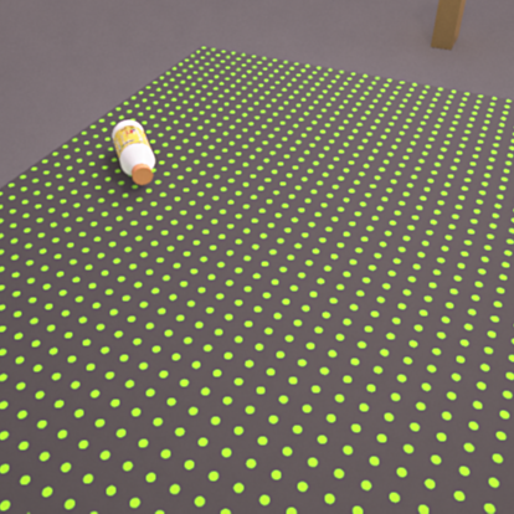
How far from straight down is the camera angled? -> 49°
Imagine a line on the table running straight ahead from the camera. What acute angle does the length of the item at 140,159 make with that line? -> 19°
